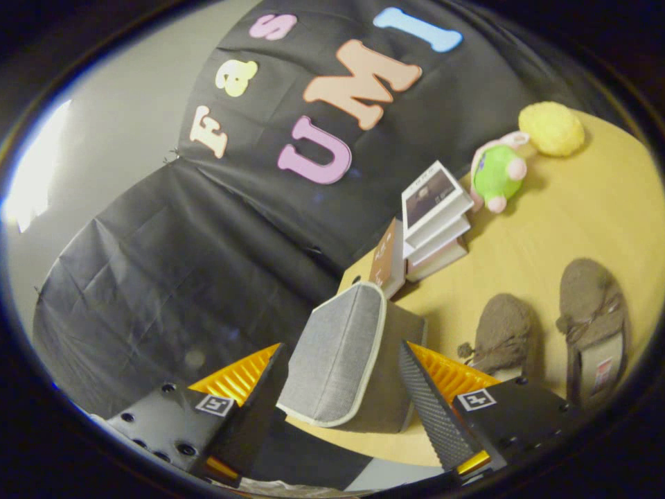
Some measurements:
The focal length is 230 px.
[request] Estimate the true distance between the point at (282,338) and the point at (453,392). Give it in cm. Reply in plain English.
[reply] The distance from the point at (282,338) to the point at (453,392) is 90.7 cm.
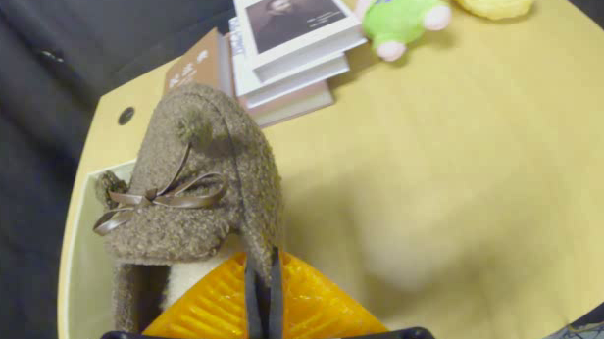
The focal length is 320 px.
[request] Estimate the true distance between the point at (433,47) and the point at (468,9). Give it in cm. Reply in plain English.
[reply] The distance from the point at (433,47) to the point at (468,9) is 12.3 cm.
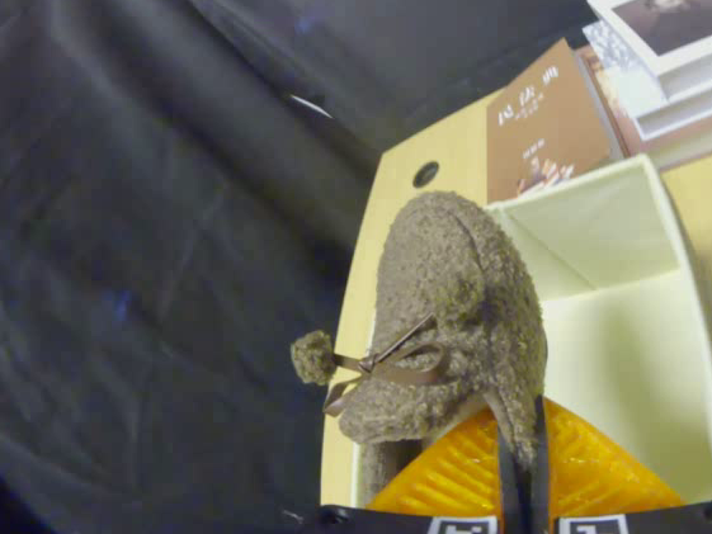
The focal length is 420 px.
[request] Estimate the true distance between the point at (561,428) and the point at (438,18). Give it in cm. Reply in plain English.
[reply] The distance from the point at (561,428) to the point at (438,18) is 80.7 cm.
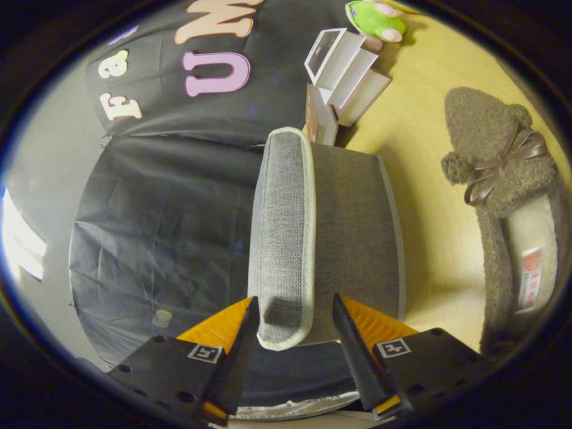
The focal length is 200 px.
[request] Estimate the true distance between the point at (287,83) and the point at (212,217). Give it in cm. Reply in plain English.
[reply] The distance from the point at (287,83) to the point at (212,217) is 76.1 cm.
